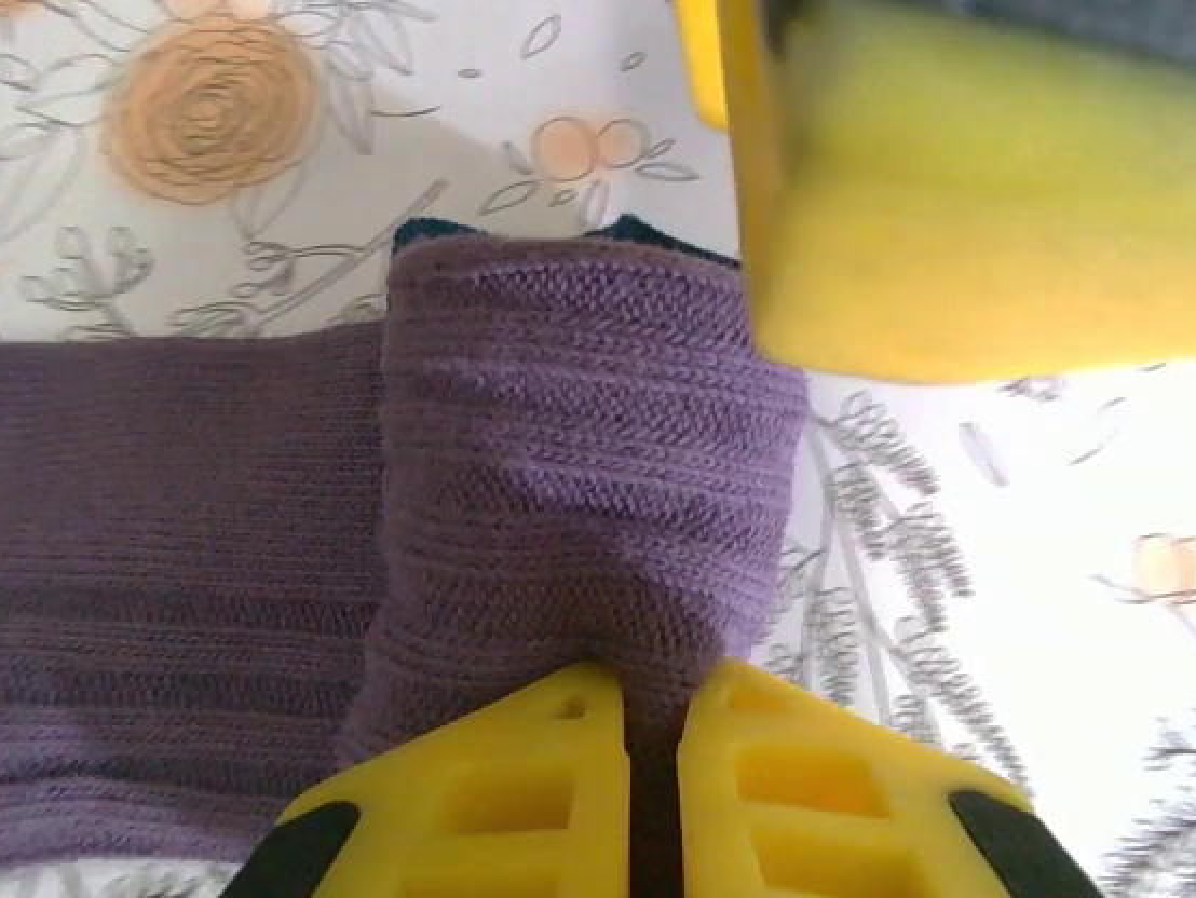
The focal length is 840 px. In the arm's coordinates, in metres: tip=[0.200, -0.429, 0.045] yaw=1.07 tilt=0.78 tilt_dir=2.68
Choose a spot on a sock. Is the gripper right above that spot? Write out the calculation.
Sock: pixel (162, 579)
Going straight down, the gripper lands at: (661, 701)
Error right in the picture: about -0.068 m
Error up in the picture: about 0.016 m
Picture right, in the arm's axes = (cos(yaw), sin(yaw)) = (cos(1.07), sin(1.07)) = (0.480, 0.877)
Picture up, in the arm's axes = (-sin(yaw), cos(yaw)) = (-0.877, 0.480)
Move = error right * picture right + error up * picture up = -0.068 * (0.480, 0.877) + 0.016 * (-0.877, 0.480) = (-0.047, -0.052) m
Target = tip + move = (0.200, -0.429) + (-0.047, -0.052) = (0.153, -0.481) m
Distance to move = sqrt((-0.047)^2 + (-0.052)^2) = 0.070 m
Lined up (within 0.02 m)? 0.070 >= 0.02, so no
